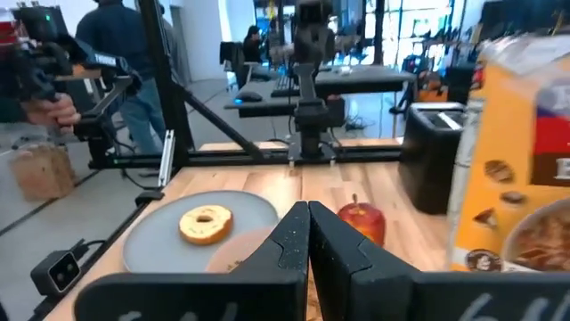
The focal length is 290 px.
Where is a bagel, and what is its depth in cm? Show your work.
Pixel: (207, 222)
Opposite edges: (179, 225), (232, 225)
Span in the image = 232 − 179 = 53 px
Actual span ≈ 9.2 cm
Distance = focal length × actual span ÷ span in the image = 290 × 9.2 ÷ 53 = 50.3 cm
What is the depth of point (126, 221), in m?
0.58
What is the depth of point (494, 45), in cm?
28.0
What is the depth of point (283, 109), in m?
1.19
